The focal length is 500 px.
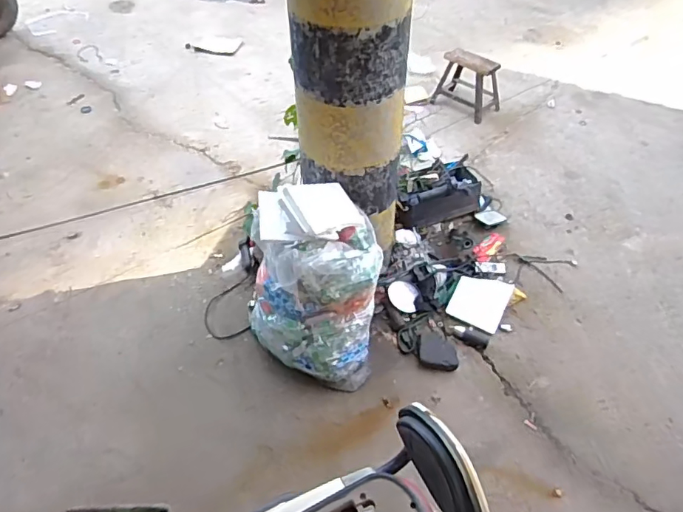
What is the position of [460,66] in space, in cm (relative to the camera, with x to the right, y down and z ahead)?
(51.5, -82.6, 216.1)

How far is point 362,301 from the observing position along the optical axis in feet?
4.627

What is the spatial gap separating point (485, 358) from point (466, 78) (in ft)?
4.062

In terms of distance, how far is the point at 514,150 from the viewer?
2.122 meters

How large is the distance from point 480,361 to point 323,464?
562 millimetres

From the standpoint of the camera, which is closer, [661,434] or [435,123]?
[661,434]

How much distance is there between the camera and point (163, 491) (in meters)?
1.415

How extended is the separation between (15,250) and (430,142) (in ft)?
5.504

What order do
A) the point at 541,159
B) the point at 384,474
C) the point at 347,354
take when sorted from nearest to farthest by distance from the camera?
the point at 384,474 → the point at 347,354 → the point at 541,159

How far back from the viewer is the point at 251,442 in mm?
1458

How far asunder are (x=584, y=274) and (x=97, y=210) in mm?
1848

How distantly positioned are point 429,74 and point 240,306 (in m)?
1.408

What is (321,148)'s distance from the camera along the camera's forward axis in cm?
133.1

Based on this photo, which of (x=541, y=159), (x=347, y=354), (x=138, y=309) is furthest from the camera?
(x=541, y=159)

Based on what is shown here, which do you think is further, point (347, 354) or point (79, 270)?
point (79, 270)

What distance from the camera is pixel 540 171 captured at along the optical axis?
2016mm

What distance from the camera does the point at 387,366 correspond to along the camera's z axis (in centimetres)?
157.1

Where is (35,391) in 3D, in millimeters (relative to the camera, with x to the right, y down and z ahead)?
(-953, 422, 1586)

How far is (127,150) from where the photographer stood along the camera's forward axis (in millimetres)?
2209

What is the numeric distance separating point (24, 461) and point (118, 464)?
25.3 centimetres

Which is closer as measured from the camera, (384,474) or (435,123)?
(384,474)

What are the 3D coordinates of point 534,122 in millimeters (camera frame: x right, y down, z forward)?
(831, -580, 2160)

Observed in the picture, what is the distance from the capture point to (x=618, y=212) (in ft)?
6.034
